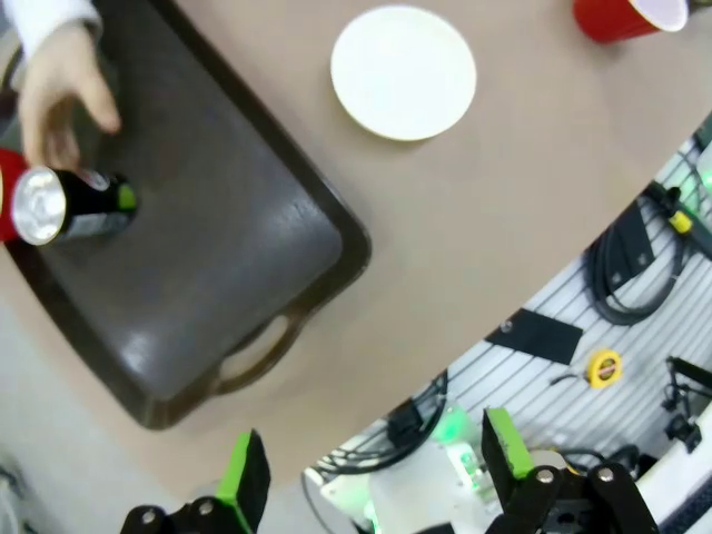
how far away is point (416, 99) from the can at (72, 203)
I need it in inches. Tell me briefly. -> Close to 9.8 in.
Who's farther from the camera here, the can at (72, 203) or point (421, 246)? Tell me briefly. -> Looks like point (421, 246).
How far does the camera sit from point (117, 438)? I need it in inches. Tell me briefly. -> About 13.9 in.
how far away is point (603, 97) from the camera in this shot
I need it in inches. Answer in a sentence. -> It's about 12.0 in away.
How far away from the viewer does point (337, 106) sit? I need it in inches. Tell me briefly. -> 12.1 in from the camera.
